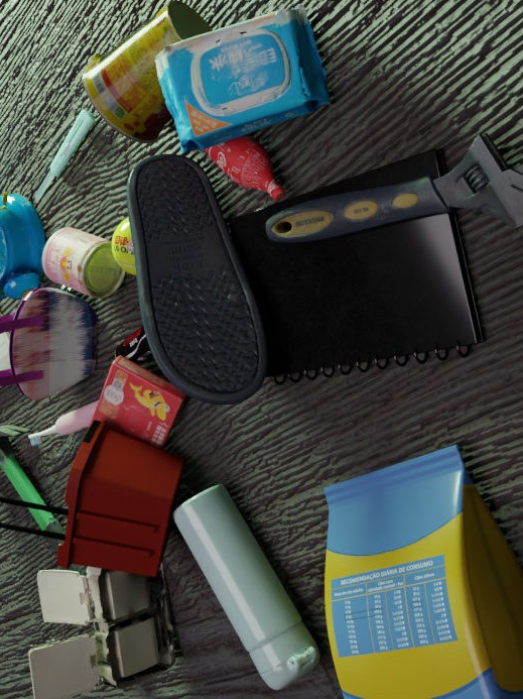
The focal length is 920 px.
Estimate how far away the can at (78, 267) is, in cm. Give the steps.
Edge pixels: (44, 247), (124, 278)
Real size across the line of sight: about 9.8 cm
Apparent size = sqrt((124 - 44)^2 + (278 - 247)^2) = 86 px
Depth = focal length * real size / apparent size = 920 * 9.8 / 86 = 104.8 cm
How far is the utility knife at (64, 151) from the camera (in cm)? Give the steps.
Edge pixels: (90, 111), (35, 203)
Real size across the line of sight: about 12.7 cm
Apparent size = sqrt((90 - 35)^2 + (203 - 111)^2) = 107 px
Depth = focal length * real size / apparent size = 920 * 12.7 / 107 = 109.2 cm
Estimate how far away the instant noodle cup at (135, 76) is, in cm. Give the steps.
Edge pixels: (190, 7), (106, 121)
Real size across the line of sight: about 13.9 cm
Apparent size = sqrt((190 - 106)^2 + (121 - 7)^2) = 142 px
Depth = focal length * real size / apparent size = 920 * 13.9 / 142 = 90.1 cm
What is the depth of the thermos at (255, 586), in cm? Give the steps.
Edge pixels: (194, 495), (299, 679)
Real size across the line of sight: about 21.8 cm
Apparent size = sqrt((299 - 194)^2 + (679 - 495)^2) = 212 px
Depth = focal length * real size / apparent size = 920 * 21.8 / 212 = 94.6 cm
